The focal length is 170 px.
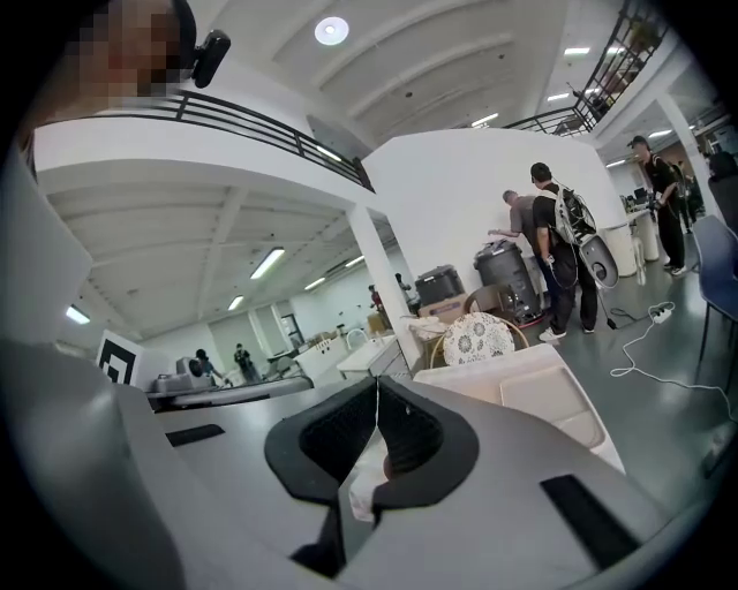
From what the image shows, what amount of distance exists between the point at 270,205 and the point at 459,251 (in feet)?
8.761

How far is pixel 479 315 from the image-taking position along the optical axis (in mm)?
904

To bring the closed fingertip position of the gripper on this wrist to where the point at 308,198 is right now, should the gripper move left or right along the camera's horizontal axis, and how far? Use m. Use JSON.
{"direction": "left", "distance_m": 0.705}

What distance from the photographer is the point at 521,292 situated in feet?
5.269

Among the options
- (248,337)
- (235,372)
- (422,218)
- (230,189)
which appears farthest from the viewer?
(248,337)

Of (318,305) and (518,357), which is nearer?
(518,357)

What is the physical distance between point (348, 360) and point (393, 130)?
6.666 metres

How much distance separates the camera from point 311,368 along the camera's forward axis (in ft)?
11.774

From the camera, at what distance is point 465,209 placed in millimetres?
2305

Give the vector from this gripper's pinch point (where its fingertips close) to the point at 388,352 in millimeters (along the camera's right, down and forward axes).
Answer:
(143, 609, 1753)

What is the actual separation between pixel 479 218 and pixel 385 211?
1.544m

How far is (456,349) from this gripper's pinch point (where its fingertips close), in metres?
1.005

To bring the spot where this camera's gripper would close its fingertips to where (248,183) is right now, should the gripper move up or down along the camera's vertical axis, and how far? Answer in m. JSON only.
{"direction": "up", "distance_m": 0.918}

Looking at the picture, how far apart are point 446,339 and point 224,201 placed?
7.525 ft

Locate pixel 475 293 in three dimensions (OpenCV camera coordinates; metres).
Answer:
(1.086, 0.012, 1.742)

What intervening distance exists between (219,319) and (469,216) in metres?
6.328

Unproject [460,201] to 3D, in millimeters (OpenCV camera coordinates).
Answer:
(1288, -1385, 2311)

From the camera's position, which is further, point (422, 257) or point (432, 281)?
point (422, 257)

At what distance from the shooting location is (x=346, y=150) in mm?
3870

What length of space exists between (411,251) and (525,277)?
173.5cm

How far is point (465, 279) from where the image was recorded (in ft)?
8.221

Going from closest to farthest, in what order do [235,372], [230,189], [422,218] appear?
1. [230,189]
2. [422,218]
3. [235,372]

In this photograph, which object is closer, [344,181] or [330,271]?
[344,181]

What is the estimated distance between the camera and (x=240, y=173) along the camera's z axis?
3.079 feet

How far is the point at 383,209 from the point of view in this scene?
114.41 inches

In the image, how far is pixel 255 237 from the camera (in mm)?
2198

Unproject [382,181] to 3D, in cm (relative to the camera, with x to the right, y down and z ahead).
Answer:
(11.8, -199.6, 282.1)
